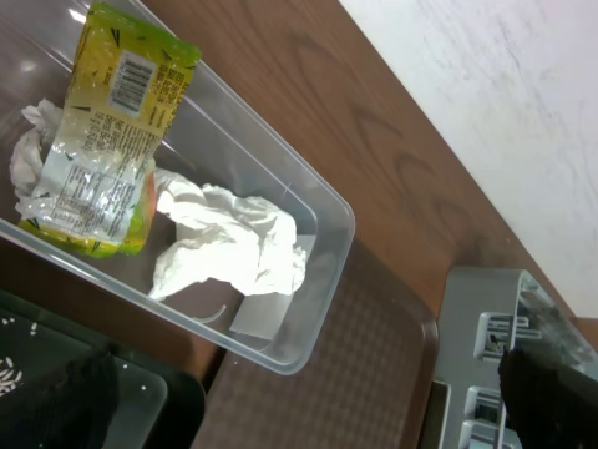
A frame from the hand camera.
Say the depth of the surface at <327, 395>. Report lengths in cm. Its depth is about 41 centimetres.
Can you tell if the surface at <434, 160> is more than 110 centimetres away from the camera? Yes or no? no
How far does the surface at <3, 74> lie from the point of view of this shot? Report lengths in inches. Its depth is about 10 inches.
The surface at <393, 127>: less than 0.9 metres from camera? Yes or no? yes
